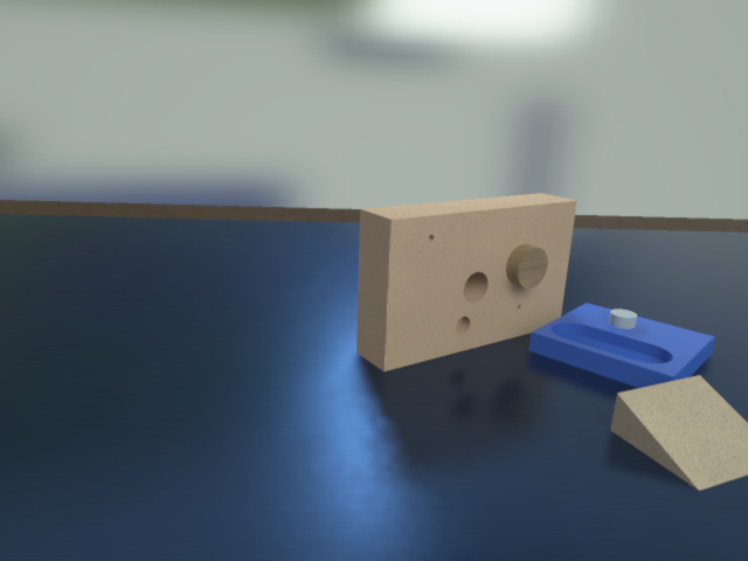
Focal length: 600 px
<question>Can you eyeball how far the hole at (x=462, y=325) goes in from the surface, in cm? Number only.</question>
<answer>0.9</answer>
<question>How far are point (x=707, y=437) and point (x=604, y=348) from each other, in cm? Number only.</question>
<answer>14.3</answer>
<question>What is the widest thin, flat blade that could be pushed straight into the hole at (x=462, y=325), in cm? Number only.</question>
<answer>1.6</answer>
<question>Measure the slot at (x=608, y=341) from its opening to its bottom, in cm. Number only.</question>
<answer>1.1</answer>
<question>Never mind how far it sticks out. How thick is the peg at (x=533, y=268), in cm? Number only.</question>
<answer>3.7</answer>
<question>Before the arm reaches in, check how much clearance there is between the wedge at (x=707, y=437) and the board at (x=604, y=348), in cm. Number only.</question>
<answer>1.9</answer>
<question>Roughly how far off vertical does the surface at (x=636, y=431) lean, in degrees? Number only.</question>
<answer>0</answer>
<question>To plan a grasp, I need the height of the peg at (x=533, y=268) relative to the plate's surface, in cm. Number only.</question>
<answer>1.4</answer>
